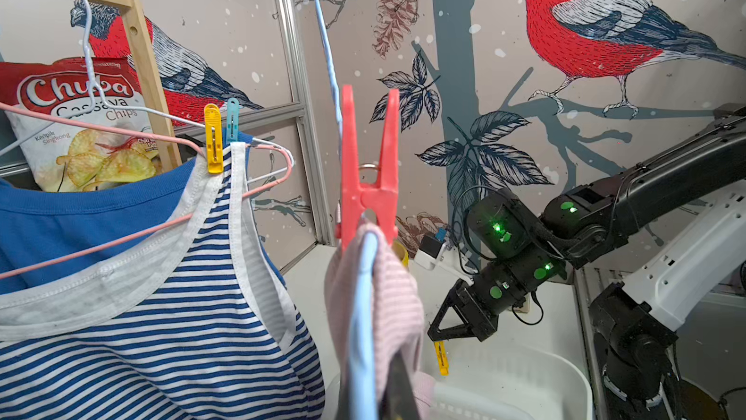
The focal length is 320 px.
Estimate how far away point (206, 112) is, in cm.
27.3
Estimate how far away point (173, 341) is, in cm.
29.7
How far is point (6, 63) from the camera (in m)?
0.438
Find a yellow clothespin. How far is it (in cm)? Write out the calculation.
Pixel: (212, 111)
Edges: (212, 103), (214, 173)
Apparent size = √((214 - 212)² + (173 - 103)²) = 70 px
True size ≈ 6.0 cm
Distance from the camera = focal length × true size / apparent size = 320 × 6.0 / 70 = 27.4 cm
